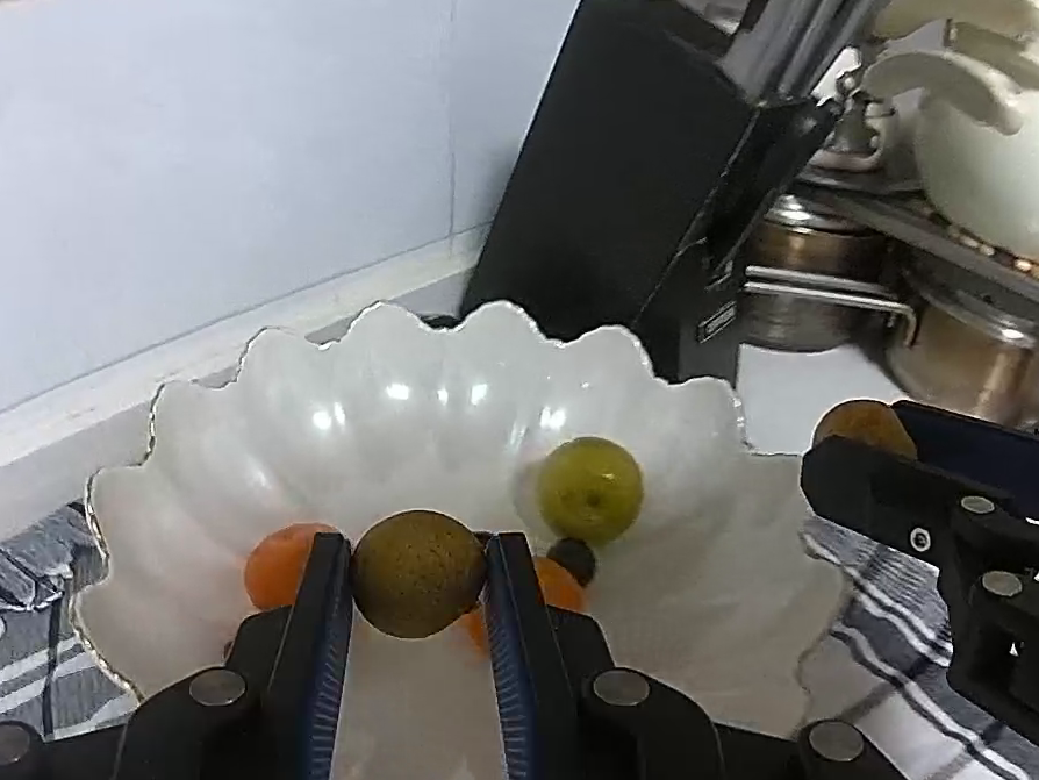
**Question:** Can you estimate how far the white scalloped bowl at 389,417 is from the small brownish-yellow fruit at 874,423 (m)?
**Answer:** ~0.250 meters

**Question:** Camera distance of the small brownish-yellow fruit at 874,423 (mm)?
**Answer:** ~142 millimeters

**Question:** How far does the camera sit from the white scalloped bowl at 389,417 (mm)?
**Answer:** ~361 millimeters

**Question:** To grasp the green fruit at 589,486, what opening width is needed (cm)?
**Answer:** ~4.7 centimeters

